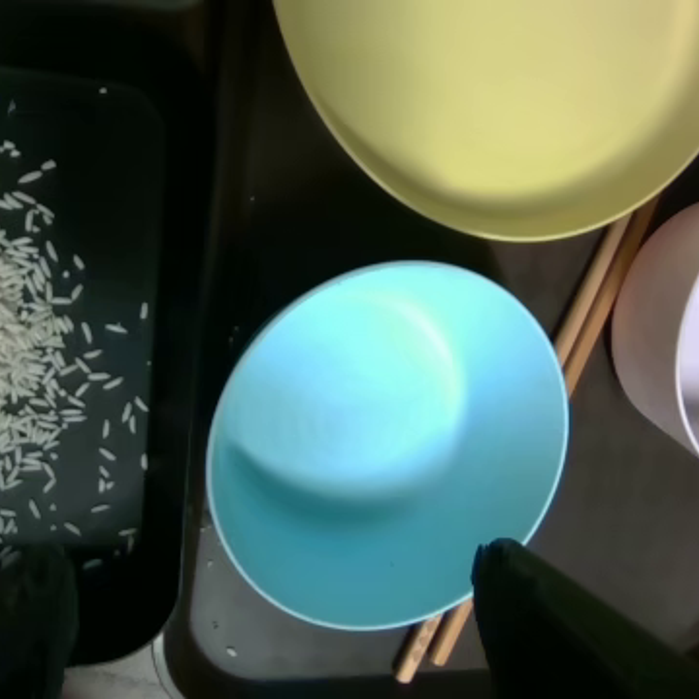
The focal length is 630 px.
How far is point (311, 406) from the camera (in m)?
0.23
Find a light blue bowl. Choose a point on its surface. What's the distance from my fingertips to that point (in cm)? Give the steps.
Where the fingertips would meet: at (264, 574), depth ≈ 9.5 cm
Light blue bowl: at (389, 433), depth ≈ 24.3 cm
Forward = object depth − fingertip depth = 24.3 − 9.5 = 14.8 cm
Right of the fingertips ≈ 4.6 cm
Down from the fingertips ≈ -0.2 cm
Straight-line distance = √(forward² + right² + down²) = √(14.8² + 4.6² + (-0.2)²) = 15.5 cm
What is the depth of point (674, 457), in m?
0.28
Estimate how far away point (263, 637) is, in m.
0.25
